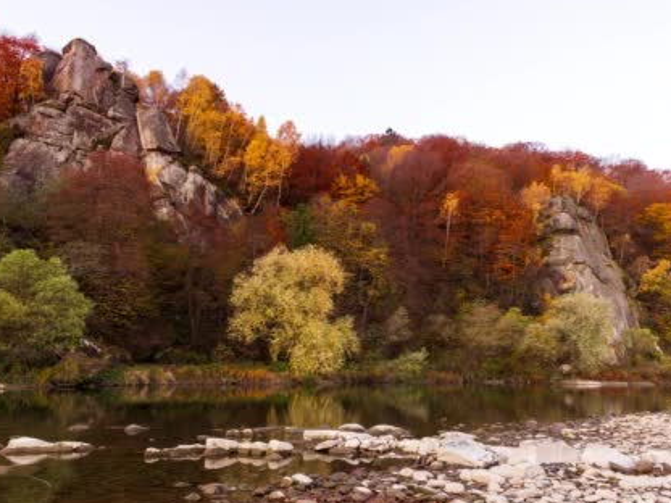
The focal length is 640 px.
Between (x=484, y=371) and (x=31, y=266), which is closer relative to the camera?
(x=31, y=266)

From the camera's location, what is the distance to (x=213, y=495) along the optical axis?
12.9 m

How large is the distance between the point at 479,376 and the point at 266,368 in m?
19.3

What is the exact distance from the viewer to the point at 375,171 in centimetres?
7714

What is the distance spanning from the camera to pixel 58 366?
38758mm

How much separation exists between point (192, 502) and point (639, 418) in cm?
2226

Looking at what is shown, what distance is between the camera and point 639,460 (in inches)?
612

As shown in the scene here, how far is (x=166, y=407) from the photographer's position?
30.0 meters

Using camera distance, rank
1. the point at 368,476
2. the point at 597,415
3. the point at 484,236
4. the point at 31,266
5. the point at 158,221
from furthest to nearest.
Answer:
1. the point at 484,236
2. the point at 158,221
3. the point at 31,266
4. the point at 597,415
5. the point at 368,476

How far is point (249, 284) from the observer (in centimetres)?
4831

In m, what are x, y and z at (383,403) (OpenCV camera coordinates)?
(2.60, 8.31, 34.65)

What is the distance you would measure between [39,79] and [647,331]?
6986 cm

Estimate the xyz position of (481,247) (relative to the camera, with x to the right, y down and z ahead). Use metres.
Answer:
(15.84, -0.43, 69.00)

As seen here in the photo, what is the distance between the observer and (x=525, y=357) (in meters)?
55.3

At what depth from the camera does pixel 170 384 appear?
4388 centimetres

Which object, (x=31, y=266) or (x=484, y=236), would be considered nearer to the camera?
(x=31, y=266)

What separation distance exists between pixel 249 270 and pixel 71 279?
1466 centimetres

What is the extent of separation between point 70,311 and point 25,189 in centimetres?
2117

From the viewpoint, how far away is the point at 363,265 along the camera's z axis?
60.1m

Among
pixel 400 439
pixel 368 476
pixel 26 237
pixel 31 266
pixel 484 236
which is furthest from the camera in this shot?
pixel 484 236

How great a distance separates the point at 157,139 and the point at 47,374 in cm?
3478

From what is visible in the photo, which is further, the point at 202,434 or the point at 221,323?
the point at 221,323

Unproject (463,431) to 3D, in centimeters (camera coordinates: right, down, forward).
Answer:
(481, 674, 2376)
